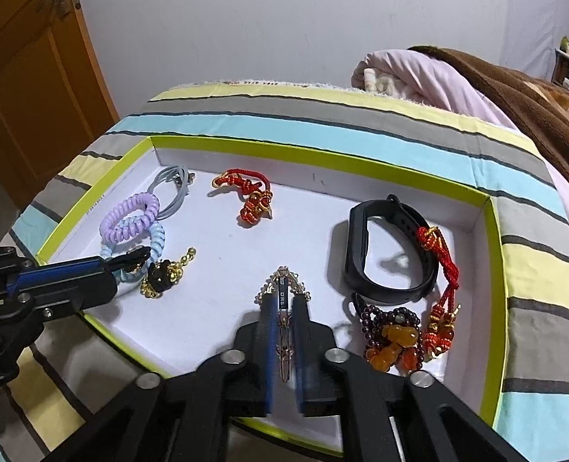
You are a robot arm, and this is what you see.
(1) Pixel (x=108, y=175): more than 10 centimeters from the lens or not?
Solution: Yes
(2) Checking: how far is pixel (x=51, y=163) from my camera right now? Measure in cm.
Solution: 90.4 centimeters
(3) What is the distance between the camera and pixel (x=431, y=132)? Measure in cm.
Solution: 24.3 centimeters
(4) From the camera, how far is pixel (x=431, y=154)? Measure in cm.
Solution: 22.0 centimeters
